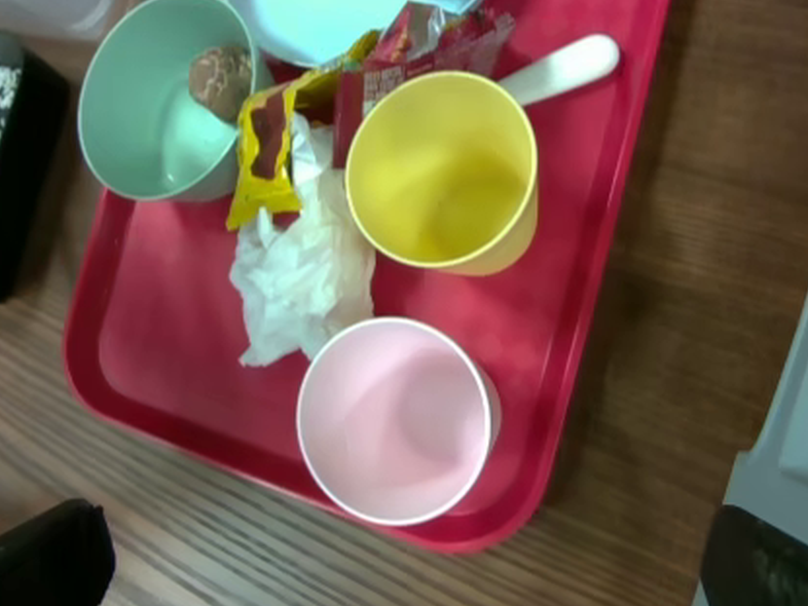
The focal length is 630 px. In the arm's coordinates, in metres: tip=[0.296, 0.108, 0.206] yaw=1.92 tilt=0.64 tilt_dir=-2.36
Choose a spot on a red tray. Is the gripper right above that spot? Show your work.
Red tray: at (145, 361)
Where the gripper would land: (537, 442)
Error right in the image: about -0.233 m
Error up in the image: about 0.040 m
Image right, in the arm's axes = (cos(yaw), sin(yaw)) = (cos(1.92), sin(1.92)) = (-0.342, 0.940)
Image up, in the arm's axes = (-sin(yaw), cos(yaw)) = (-0.940, -0.342)
Move = error right * image right + error up * image up = -0.233 * (-0.342, 0.940) + 0.040 * (-0.940, -0.342) = (0.042, -0.233) m
Target = tip + move = (0.296, 0.108) + (0.042, -0.233) = (0.338, -0.125) m
Length of the move = sqrt(0.042^2 + (-0.233)^2) = 0.237 m
Lined up (within 0.02 m)? 0.237 >= 0.02, so no
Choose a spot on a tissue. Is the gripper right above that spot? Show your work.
Tissue: at (294, 273)
Where the gripper would land: (537, 442)
Error right in the image: about -0.104 m
Error up in the image: about 0.076 m
Image right, in the arm's axes = (cos(yaw), sin(yaw)) = (cos(1.92), sin(1.92)) = (-0.342, 0.940)
Image up, in the arm's axes = (-sin(yaw), cos(yaw)) = (-0.940, -0.342)
Move = error right * image right + error up * image up = -0.104 * (-0.342, 0.940) + 0.076 * (-0.940, -0.342) = (-0.036, -0.124) m
Target = tip + move = (0.296, 0.108) + (-0.036, -0.124) = (0.260, -0.016) m
Length of the move = sqrt((-0.036)^2 + (-0.124)^2) = 0.129 m
Lined up (within 0.02 m)? 0.129 >= 0.02, so no
